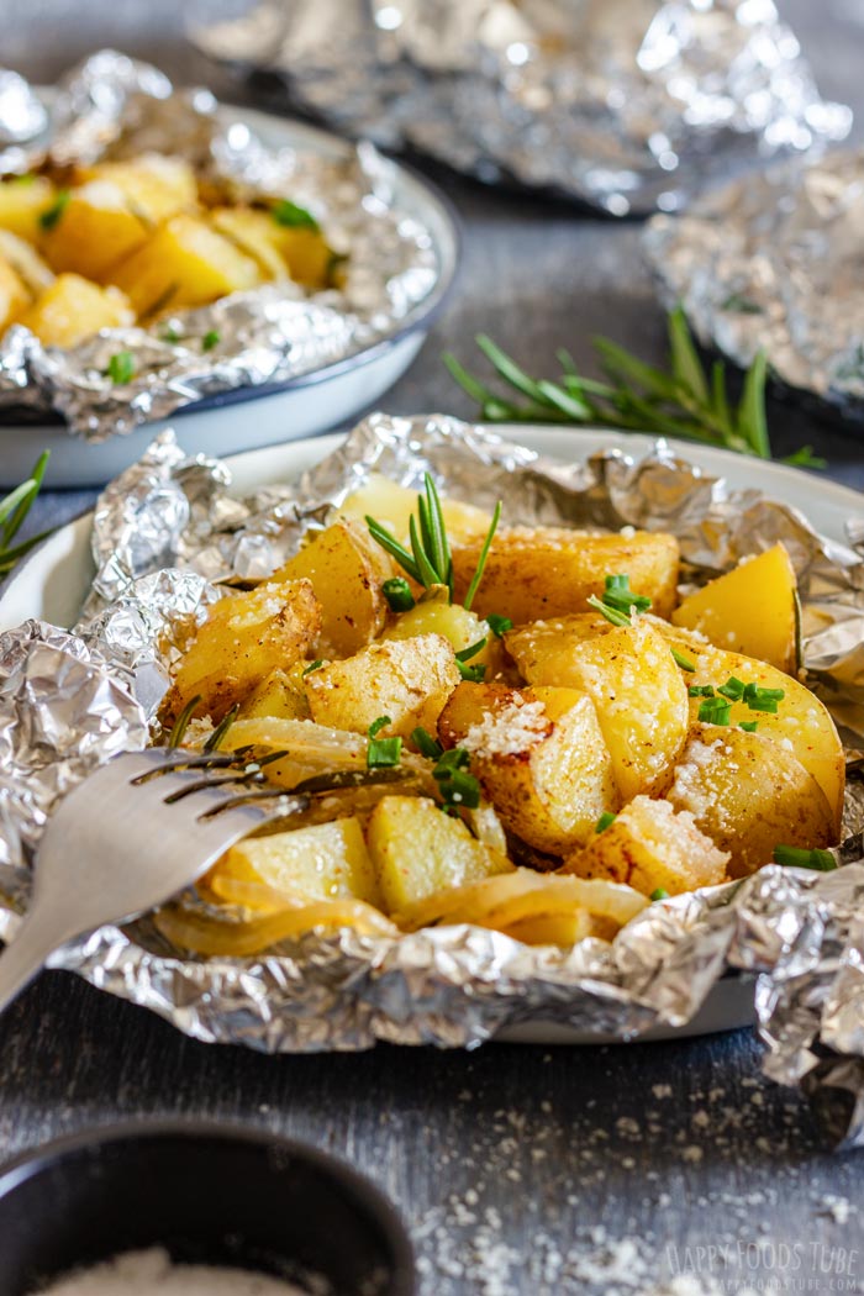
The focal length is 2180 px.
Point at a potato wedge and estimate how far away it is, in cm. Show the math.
Pixel: (565, 570)
Opposite edges: (453, 575), (677, 563)
Size in the image = √((677 − 453)² + (575 − 563)²) = 224 px
Physical size ≈ 4.9 cm
Distance from the camera = focal length × physical size ÷ size in the image = 2180 × 4.9 ÷ 224 = 47.7 cm
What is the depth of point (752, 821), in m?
0.427
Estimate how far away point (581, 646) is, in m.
0.445
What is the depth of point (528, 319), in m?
0.710
